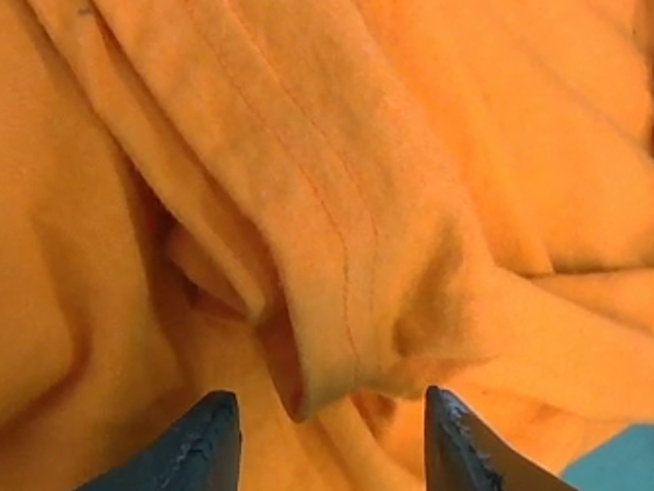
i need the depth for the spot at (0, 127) 13.0 centimetres
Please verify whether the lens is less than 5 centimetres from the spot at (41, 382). No
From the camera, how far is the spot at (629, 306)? 24.0 centimetres
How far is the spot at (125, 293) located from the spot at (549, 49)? 16.4 centimetres
